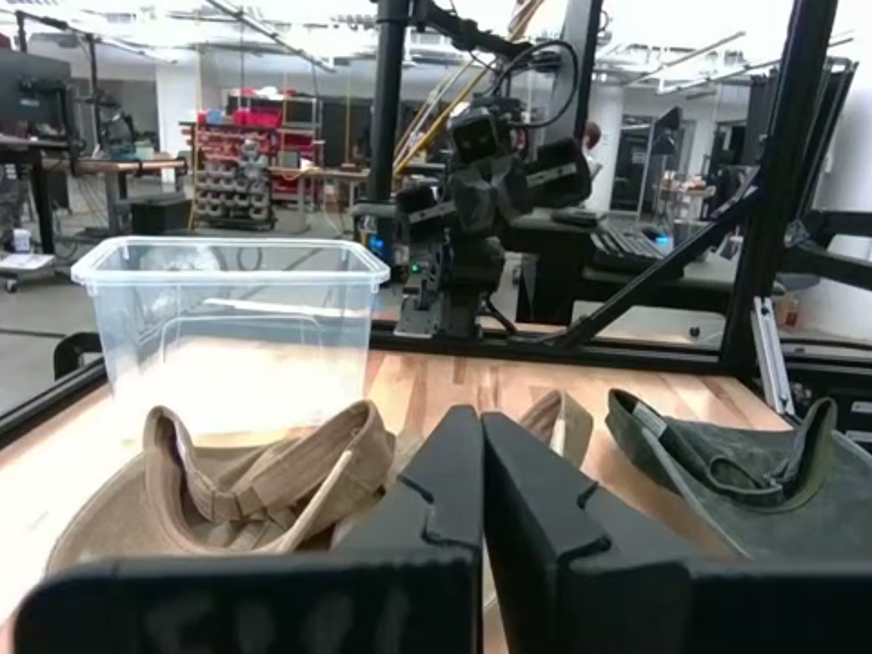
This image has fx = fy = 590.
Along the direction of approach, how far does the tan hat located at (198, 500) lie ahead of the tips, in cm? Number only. 21.4
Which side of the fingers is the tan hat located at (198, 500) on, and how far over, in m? left 0.158
